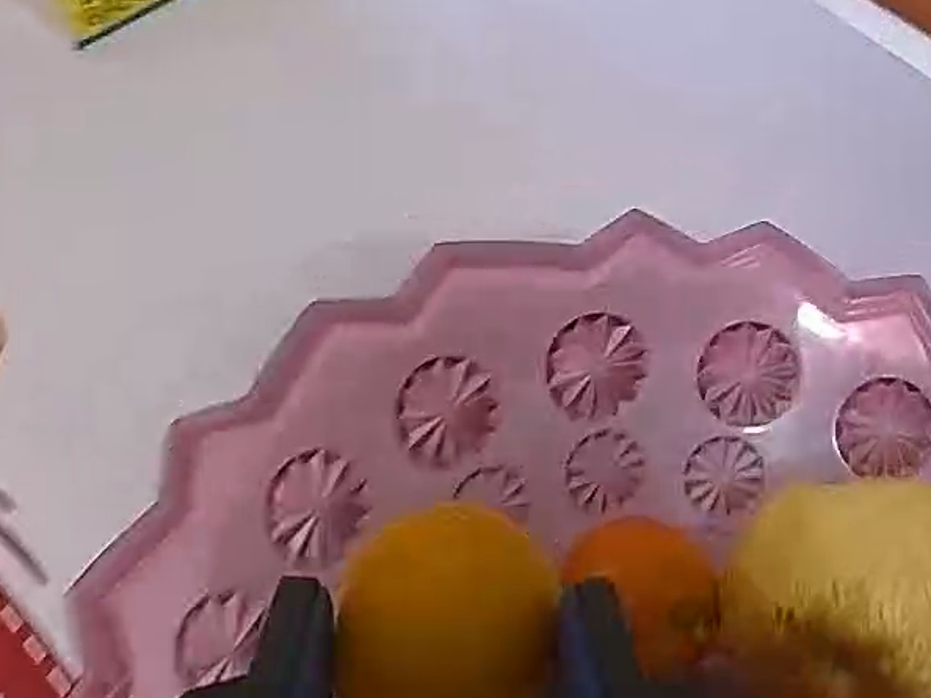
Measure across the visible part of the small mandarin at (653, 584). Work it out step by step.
Actual size: about 4.1 cm
Endpoints: (597, 525), (709, 642)
Apparent size = sqrt((709 - 597)^2 + (642 - 525)^2) = 162 px
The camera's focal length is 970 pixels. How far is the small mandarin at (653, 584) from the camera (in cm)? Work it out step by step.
Depth = focal length * actual size / apparent size = 970 * 4.1 / 162 = 24.5 cm
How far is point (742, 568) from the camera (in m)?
0.21
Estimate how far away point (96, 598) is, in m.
0.20
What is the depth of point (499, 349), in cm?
25.3
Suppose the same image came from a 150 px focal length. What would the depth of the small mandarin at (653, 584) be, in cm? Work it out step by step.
Depth = focal length * actual size / apparent size = 150 * 4.1 / 162 = 3.8 cm
